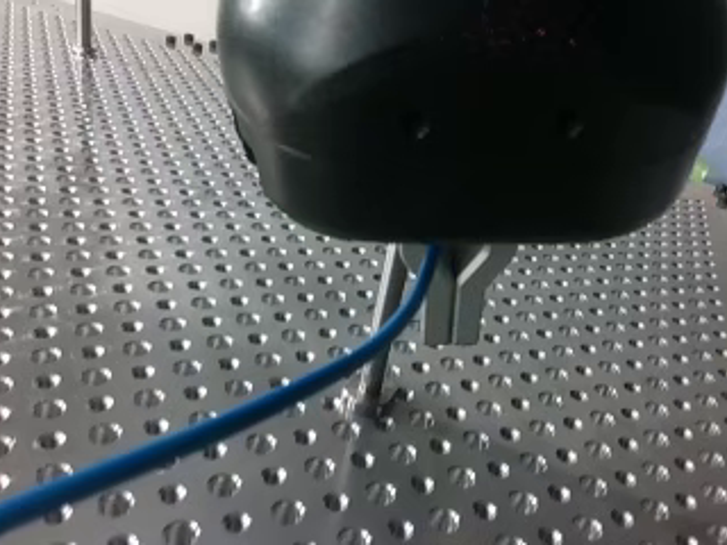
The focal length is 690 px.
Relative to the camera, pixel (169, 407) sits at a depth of 22.0 cm.
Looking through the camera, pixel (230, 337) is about 26.2 cm away.
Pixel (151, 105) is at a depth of 50.0 cm.
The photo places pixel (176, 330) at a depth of 26.6 cm.
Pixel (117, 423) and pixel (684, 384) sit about 22.2 cm from each other.
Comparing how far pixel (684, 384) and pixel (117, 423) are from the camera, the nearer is pixel (117, 423).
